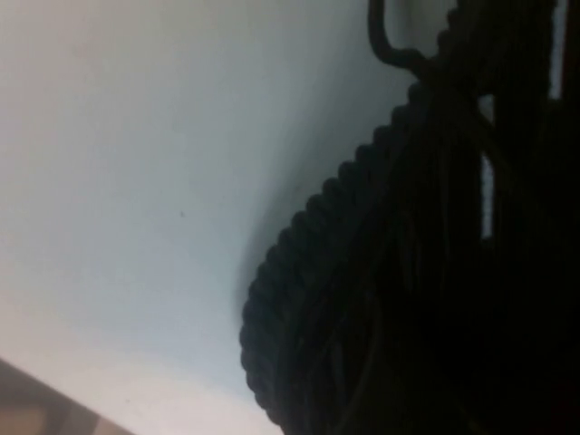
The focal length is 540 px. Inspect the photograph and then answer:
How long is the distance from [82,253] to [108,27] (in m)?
0.063

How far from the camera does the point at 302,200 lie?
0.524ft

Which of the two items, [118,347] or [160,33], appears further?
[118,347]

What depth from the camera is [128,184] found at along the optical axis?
15.2 cm

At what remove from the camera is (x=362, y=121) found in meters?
0.153

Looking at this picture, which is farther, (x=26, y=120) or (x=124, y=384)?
(x=124, y=384)

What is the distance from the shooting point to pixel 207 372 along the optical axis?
180 millimetres

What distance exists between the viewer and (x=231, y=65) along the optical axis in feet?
0.469

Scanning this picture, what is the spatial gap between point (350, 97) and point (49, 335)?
11.5 centimetres

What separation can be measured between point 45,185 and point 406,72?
102 millimetres

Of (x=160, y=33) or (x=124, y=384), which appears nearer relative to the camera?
(x=160, y=33)

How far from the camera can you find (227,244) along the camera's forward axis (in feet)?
0.534

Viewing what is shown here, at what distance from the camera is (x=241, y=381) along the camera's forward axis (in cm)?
18.4

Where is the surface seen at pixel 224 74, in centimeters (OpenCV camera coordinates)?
(-1.5, -3.9, 14.4)

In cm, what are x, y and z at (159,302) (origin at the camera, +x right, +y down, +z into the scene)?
(-3.8, 2.4, 16.8)

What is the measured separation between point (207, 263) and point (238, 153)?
36 mm

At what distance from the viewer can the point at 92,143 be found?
0.480ft

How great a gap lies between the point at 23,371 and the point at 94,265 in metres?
0.044

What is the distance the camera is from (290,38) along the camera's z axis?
0.142m

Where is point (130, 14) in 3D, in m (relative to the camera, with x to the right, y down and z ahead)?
(-0.038, -0.051, 0.136)

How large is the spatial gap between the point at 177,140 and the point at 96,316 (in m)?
0.061
